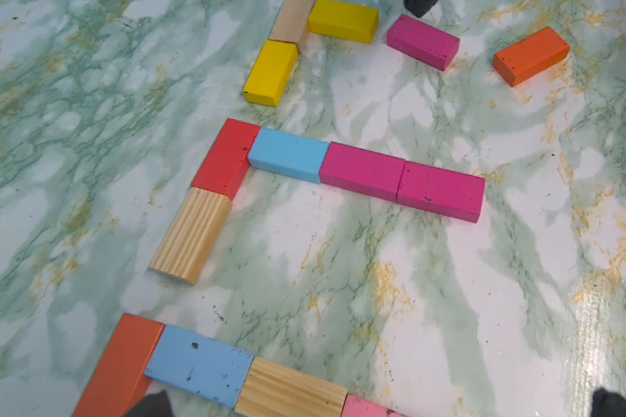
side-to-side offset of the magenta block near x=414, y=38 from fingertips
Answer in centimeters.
right by 3.8 cm
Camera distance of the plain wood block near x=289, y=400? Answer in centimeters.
~25.2 cm
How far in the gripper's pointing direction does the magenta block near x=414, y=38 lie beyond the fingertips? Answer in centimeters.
~33.3 cm
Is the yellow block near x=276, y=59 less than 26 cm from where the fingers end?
no
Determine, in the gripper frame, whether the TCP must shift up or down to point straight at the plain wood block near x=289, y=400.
down
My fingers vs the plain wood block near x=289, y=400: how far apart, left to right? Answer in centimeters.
left by 4.8 cm
